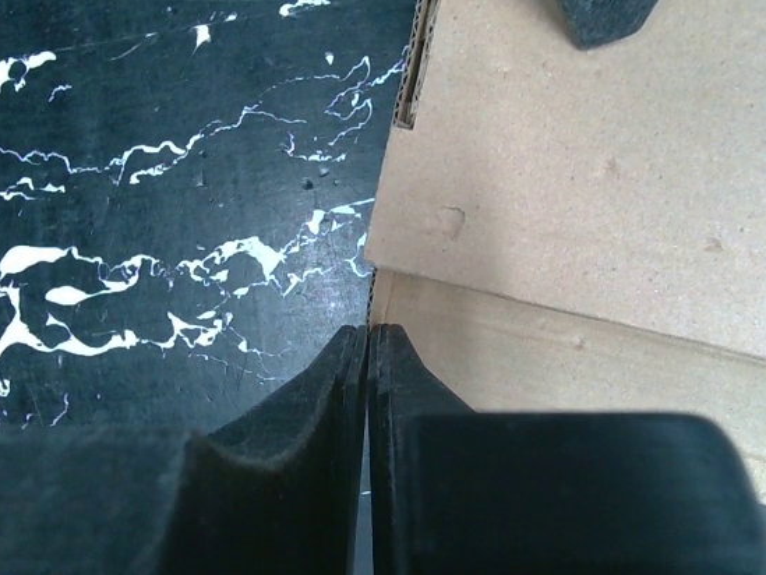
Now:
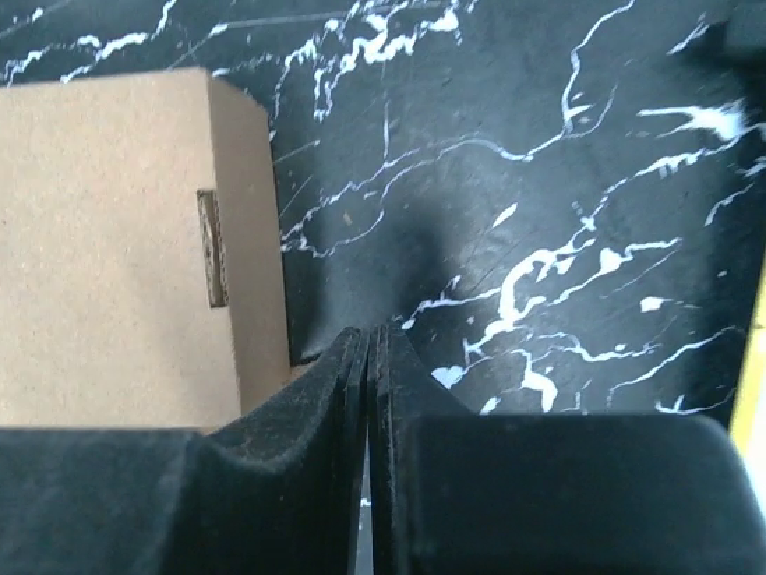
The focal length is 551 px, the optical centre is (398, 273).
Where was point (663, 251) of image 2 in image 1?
out of view
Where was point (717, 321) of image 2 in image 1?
out of view
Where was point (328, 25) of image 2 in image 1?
out of view
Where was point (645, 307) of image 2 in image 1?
out of view
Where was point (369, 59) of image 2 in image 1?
out of view
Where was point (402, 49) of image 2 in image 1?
out of view
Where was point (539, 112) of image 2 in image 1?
out of view
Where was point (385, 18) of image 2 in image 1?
out of view
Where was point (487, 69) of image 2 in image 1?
out of view
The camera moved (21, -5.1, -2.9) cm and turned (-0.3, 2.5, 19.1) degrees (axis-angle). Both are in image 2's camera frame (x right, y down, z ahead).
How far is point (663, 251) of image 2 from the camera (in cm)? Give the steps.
Same point in image 1: out of view, so can't triangulate
Estimated depth: about 18.7 cm
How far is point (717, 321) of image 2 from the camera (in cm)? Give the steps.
Same point in image 1: out of view, so can't triangulate
Estimated depth: about 18.9 cm
